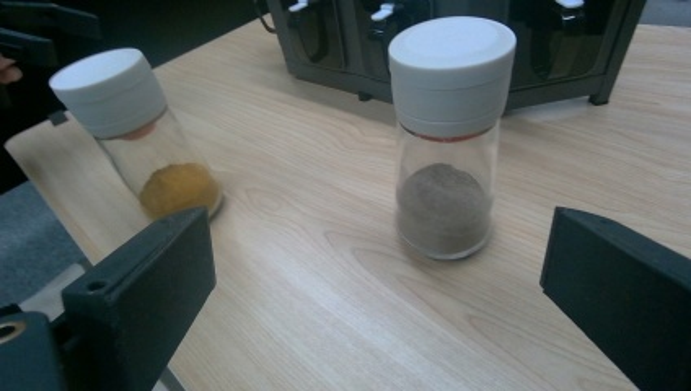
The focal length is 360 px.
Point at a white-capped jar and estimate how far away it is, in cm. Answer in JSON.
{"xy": [106, 88], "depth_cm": 20.0}
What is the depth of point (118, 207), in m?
0.332
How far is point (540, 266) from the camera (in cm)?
21.8
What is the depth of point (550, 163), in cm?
28.2
